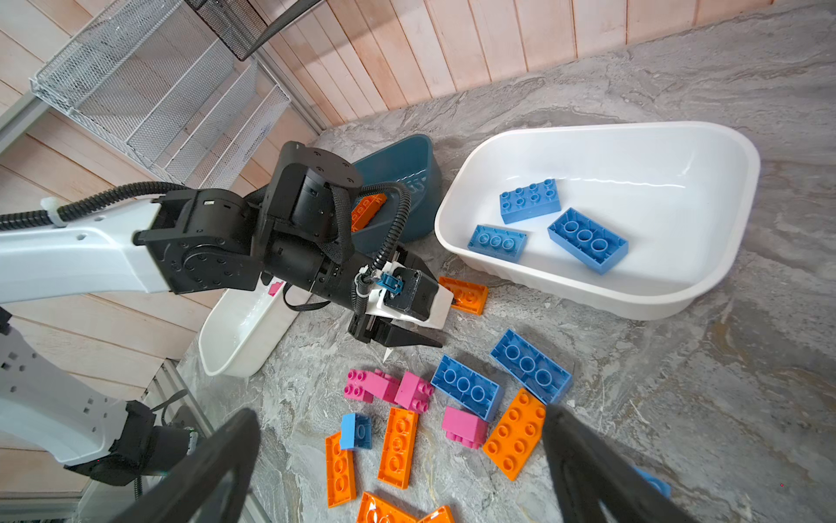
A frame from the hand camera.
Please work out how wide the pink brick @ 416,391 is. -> Around 36 millimetres
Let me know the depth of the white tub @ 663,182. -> Around 286 millimetres
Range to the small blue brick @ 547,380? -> Around 256 millimetres
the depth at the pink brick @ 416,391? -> Around 301 millimetres
